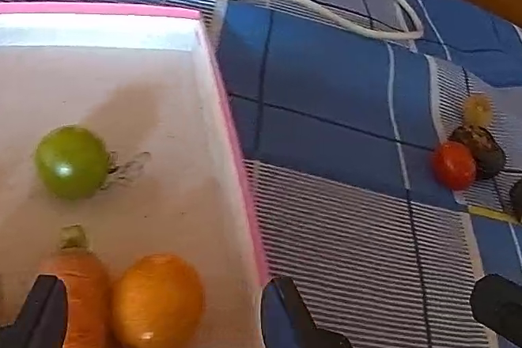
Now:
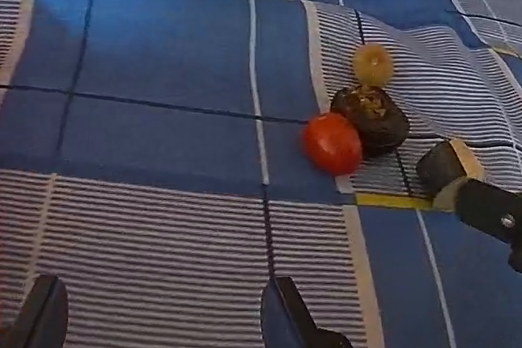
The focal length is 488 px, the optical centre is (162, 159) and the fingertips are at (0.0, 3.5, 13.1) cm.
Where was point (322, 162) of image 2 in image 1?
[447, 179]
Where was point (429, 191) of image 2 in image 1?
[517, 211]
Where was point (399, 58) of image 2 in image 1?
[495, 108]
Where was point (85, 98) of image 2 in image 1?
[271, 107]
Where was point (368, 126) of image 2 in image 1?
[481, 156]
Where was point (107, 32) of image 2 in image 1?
[283, 58]
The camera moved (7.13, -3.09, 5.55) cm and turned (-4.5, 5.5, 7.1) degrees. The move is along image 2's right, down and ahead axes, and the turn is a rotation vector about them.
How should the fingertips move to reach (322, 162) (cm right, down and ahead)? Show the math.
Same point in image 1: (447, 179)
Lens distortion: too large to triangulate
Depth ≈ 21.7 cm
Right of the camera ≈ 7.4 cm
Down from the camera ≈ 0.2 cm
From the fingertips = (right, down, depth) - fingertips = (7.4, 0.2, 21.7) - (0.0, 3.5, 13.1) = (7.4, -3.3, 8.6) cm
Would closing now pinch that exact spot? no
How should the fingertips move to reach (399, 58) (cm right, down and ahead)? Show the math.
Same point in image 1: (495, 108)
Lens distortion: too large to triangulate
Depth ≈ 28.1 cm
Right of the camera ≈ 15.2 cm
Down from the camera ≈ -6.5 cm
From the fingertips = (right, down, depth) - fingertips = (15.2, -6.5, 28.1) - (0.0, 3.5, 13.1) = (15.2, -10.0, 15.0) cm
Would closing now pinch that exact spot? no
